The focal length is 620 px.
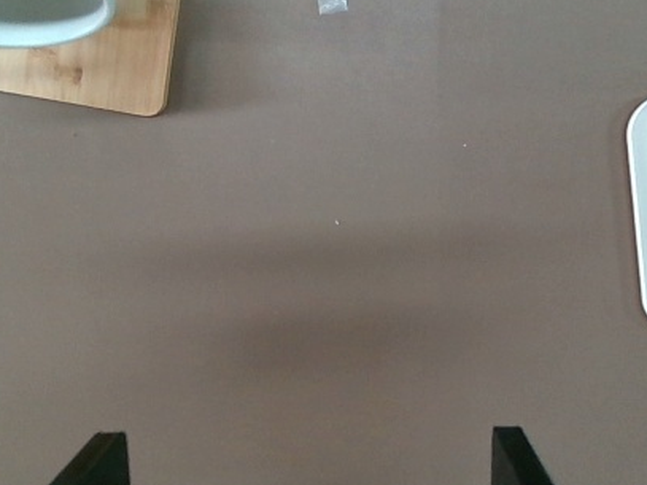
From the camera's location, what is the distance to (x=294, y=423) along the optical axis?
59.0cm

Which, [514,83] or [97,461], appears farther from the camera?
[514,83]

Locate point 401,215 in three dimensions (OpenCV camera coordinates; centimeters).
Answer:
(7.0, -2.5, 54.8)

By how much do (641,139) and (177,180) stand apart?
16.23 inches

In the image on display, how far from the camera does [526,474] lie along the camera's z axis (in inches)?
4.91

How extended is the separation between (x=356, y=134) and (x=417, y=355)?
0.211 m

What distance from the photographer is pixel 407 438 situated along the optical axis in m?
0.591

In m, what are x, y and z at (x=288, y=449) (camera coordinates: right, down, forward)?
(-0.032, 0.195, 0.595)

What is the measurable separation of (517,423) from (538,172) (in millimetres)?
240

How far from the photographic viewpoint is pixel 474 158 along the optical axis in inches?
21.12

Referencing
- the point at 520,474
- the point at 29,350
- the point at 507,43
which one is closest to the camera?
the point at 520,474

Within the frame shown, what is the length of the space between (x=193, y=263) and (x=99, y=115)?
15.1cm

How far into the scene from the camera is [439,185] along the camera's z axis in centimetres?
54.2

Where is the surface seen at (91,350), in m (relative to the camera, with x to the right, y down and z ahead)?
(-0.211, 0.098, 0.578)

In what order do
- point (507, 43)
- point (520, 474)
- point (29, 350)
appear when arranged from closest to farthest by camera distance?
point (520, 474)
point (507, 43)
point (29, 350)

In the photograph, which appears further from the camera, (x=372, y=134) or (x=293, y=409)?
(x=293, y=409)

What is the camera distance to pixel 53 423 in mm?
593

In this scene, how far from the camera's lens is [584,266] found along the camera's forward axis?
554 mm

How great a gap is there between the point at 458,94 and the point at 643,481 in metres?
0.417

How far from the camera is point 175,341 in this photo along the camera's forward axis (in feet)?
1.886

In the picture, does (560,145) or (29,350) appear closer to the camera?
(560,145)

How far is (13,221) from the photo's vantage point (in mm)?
555

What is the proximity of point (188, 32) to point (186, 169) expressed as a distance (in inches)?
4.59
